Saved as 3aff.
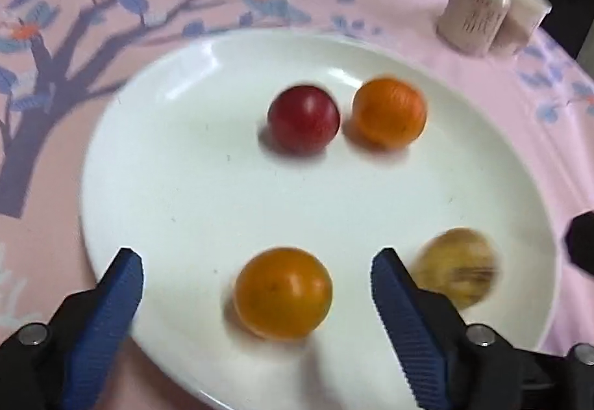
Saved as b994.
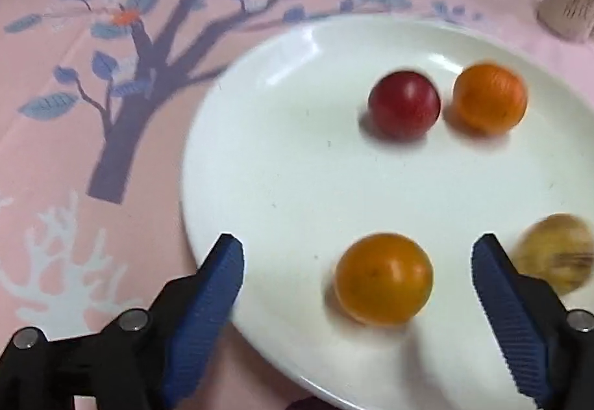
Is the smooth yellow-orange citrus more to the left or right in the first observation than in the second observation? left
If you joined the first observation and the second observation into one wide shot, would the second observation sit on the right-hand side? no
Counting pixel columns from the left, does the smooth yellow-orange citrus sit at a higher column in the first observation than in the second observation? no
